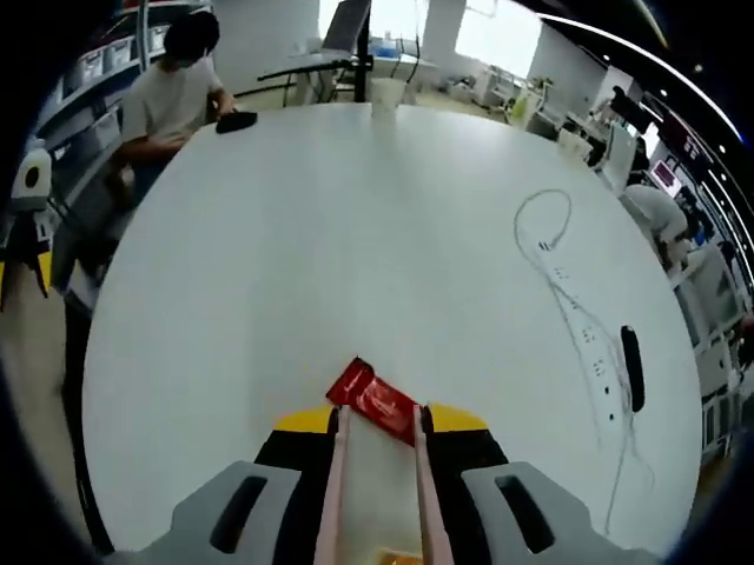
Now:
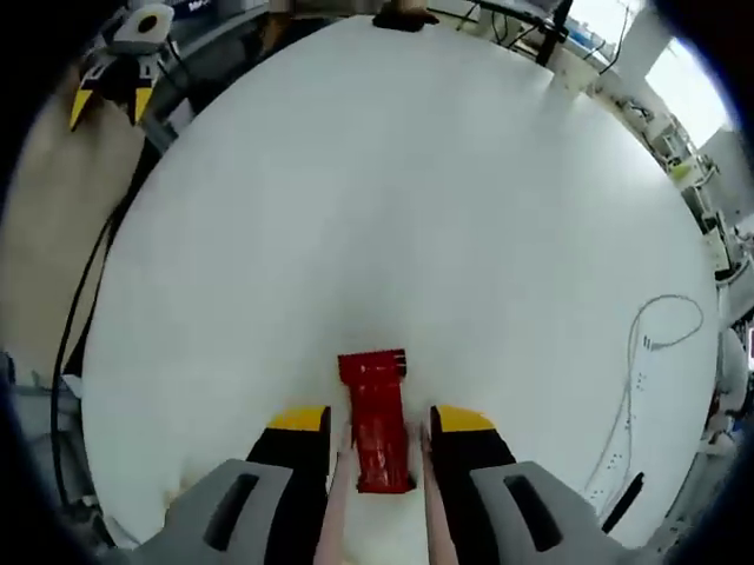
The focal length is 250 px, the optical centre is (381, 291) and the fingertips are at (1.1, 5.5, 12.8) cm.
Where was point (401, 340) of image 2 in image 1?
[353, 353]
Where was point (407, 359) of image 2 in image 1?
[366, 363]
